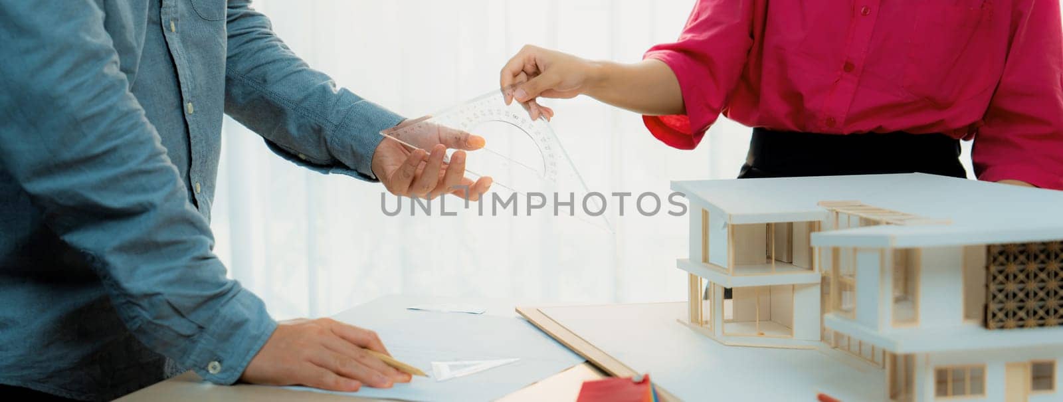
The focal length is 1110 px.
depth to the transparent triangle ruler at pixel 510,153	1.23 metres.
